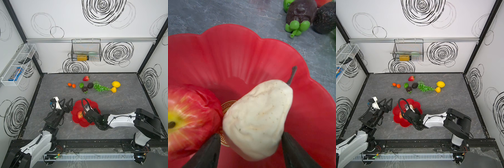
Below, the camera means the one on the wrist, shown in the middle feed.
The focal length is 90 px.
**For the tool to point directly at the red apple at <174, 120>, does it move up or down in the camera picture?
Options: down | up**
up

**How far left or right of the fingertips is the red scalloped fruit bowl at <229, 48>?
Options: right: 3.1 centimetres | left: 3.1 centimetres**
left: 3.1 centimetres

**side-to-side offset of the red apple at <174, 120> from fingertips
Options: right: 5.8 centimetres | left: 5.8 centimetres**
left: 5.8 centimetres

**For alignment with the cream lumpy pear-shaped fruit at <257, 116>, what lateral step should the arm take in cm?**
right: 0.7 centimetres

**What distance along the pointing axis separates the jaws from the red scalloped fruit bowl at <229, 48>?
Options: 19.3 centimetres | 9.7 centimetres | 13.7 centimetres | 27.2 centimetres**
9.7 centimetres

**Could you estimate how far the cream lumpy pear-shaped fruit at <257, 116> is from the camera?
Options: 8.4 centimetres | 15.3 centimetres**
8.4 centimetres

